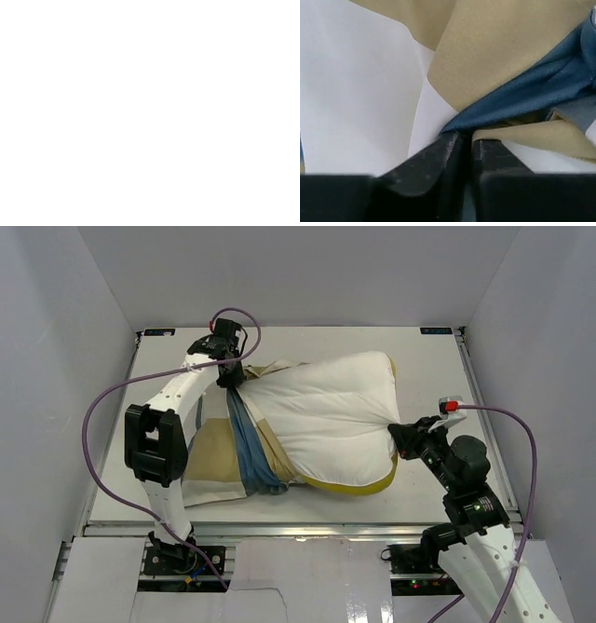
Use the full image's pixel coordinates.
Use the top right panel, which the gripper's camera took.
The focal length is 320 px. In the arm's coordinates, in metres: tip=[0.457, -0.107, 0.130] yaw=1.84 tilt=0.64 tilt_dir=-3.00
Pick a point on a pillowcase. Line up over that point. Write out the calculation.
Pillowcase: at (497, 52)
Going straight down, the gripper lands at: (464, 75)
Offset right in the picture ≈ 0.014 m
Offset up in the picture ≈ 0.031 m
Picture right, in the arm's axes = (cos(yaw), sin(yaw)) = (cos(1.84), sin(1.84)) = (-0.266, 0.964)
Picture up, in the arm's axes = (-sin(yaw), cos(yaw)) = (-0.964, -0.266)
Move = offset right · picture right + offset up · picture up = 0.014 · (-0.266, 0.964) + 0.031 · (-0.964, -0.266) = (-0.034, 0.005) m
New position = tip + move = (0.457, -0.107) + (-0.034, 0.005) = (0.423, -0.102) m
Distance to move = √((-0.034)² + 0.005²) = 0.034 m
Lined up to begin with (within 0.02 m)? 0.034 ≥ 0.02, so no
